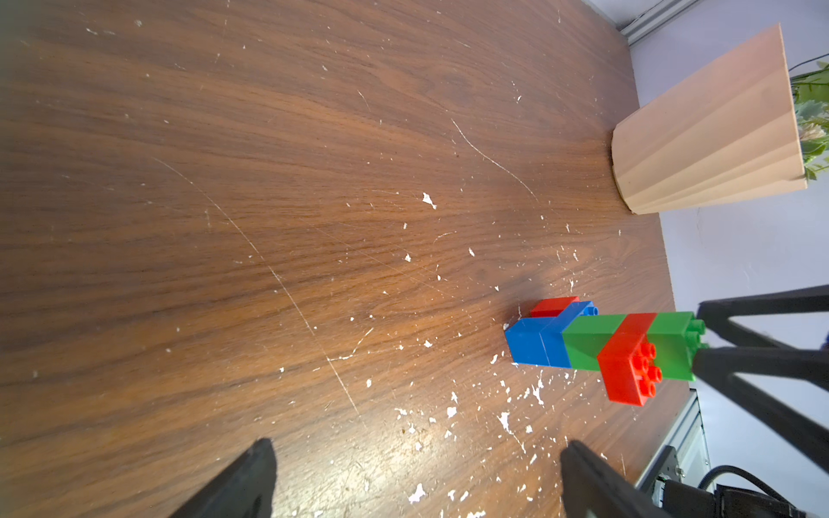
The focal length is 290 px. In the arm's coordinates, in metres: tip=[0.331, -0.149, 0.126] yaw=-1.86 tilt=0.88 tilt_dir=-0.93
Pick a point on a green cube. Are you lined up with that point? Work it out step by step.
Green cube: at (588, 333)
Spot straight below the gripper: (313, 390)
Gap right in the image ≈ 0.186 m
Gap up in the image ≈ 0.032 m
Image right, in the arm's axes = (cos(yaw), sin(yaw)) = (cos(-1.86), sin(-1.86)) = (-0.285, -0.958)
Image up, in the arm's axes = (-sin(yaw), cos(yaw)) = (0.958, -0.285)
Move = gap right × image right + gap up × image up = 0.186 × (-0.285, -0.958) + 0.032 × (0.958, -0.285) = (-0.022, -0.187) m
New position = tip + move = (0.331, -0.149) + (-0.022, -0.187) = (0.309, -0.336) m
Distance to move = √((-0.022)² + (-0.187)²) = 0.188 m
Lined up (within 0.02 m)? 0.188 ≥ 0.02, so no
